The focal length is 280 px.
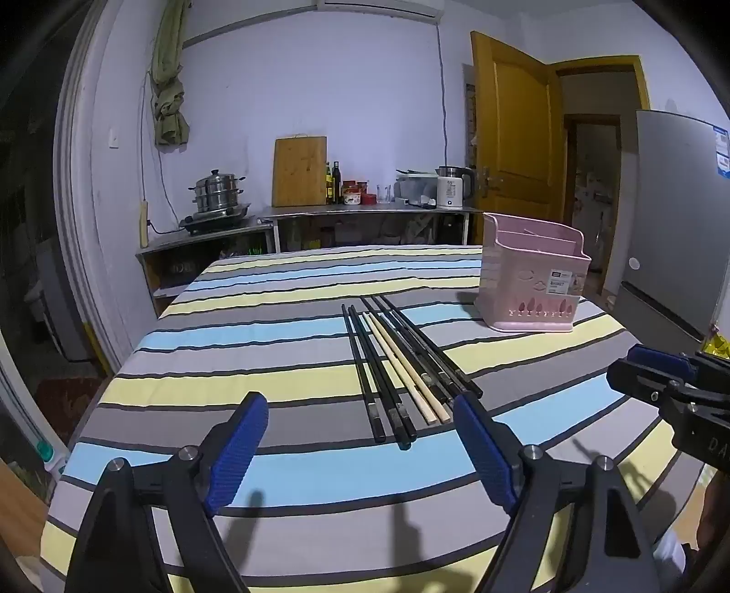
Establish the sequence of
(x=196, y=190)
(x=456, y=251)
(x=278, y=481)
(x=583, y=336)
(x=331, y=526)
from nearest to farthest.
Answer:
(x=331, y=526) < (x=278, y=481) < (x=583, y=336) < (x=456, y=251) < (x=196, y=190)

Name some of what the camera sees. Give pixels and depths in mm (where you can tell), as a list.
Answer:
- grey fridge (680,219)
- pink utensil basket (531,273): 294 mm

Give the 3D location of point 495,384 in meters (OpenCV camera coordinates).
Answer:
(0.129, 0.063, 0.243)

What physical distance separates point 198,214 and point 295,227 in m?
0.56

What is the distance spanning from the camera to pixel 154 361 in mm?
275

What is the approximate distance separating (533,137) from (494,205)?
0.62m

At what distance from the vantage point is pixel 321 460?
18.4cm

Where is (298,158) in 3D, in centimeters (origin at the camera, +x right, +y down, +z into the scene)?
(-37.2, -93.7, 142.1)

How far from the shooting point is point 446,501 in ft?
0.49

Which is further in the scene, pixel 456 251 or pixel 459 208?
pixel 459 208

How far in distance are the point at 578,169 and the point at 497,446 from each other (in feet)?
13.10

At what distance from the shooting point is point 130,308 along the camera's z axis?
100.2 centimetres

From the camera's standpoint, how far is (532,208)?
5.043 feet

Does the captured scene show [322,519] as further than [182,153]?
No

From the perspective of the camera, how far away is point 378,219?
164.4 centimetres

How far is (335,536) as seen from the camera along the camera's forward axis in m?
0.13

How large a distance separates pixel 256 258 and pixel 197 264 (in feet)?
3.02

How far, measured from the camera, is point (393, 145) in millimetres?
1523
